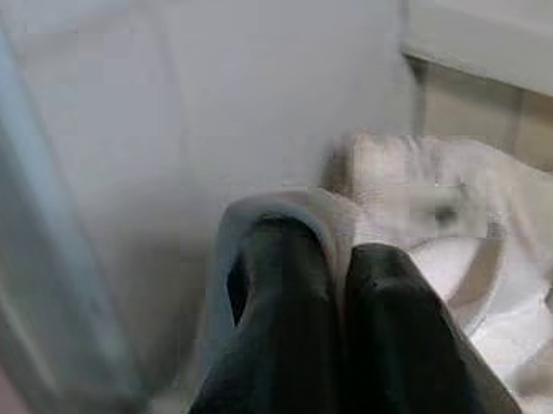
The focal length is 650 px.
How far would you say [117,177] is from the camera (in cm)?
27.9

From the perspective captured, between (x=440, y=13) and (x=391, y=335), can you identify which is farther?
(x=440, y=13)

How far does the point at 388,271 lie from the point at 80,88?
0.195m

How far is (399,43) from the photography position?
391 millimetres

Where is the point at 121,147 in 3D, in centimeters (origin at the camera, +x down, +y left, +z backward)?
(-2.5, 6.6, -27.3)

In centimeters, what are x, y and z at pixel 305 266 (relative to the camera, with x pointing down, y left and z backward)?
(0.7, -0.4, -8.1)

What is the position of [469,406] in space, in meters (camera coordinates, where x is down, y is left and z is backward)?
(0.019, -0.018, -0.062)

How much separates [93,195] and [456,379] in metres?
0.231

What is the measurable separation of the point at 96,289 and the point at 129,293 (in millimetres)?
22

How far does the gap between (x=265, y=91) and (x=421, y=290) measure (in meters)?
0.256

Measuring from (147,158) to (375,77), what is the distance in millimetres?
163

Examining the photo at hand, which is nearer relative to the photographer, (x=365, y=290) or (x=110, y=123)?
(x=365, y=290)

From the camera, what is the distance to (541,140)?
1.271 ft

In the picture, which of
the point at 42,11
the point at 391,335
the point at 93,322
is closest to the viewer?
the point at 391,335

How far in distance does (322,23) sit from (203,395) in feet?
0.961

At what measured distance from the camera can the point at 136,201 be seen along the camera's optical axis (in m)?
0.293

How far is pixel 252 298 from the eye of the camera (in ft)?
0.253

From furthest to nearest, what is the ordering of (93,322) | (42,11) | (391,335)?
(93,322), (42,11), (391,335)

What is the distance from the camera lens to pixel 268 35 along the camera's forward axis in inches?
12.22

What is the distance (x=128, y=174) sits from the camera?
0.927 feet

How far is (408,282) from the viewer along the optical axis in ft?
0.257

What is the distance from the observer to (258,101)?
0.322m

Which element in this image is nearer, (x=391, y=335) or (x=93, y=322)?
(x=391, y=335)
